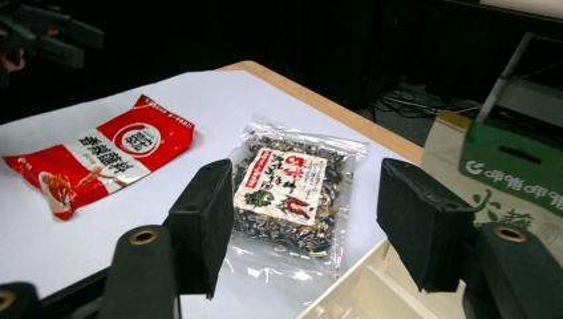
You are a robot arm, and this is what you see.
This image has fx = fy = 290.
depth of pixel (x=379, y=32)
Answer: about 58.5 inches
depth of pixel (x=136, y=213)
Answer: about 13.7 inches
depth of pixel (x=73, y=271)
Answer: about 11.4 inches
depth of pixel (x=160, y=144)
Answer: about 17.4 inches
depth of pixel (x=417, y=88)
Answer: about 82.4 inches
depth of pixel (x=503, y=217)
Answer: about 8.5 inches
